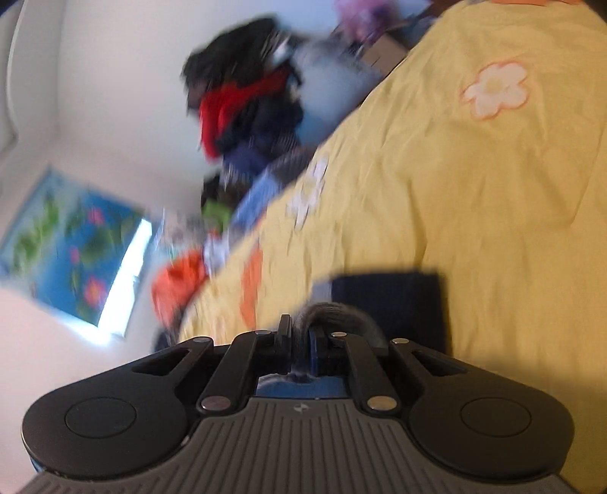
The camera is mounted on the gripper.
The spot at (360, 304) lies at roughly 215mm from the camera.
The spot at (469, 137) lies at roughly 165mm from the camera.
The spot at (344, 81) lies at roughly 1261mm from the camera.
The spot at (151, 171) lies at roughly 2594mm from the camera.
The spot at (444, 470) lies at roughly 35mm from the camera.
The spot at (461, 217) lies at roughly 158mm from the camera.
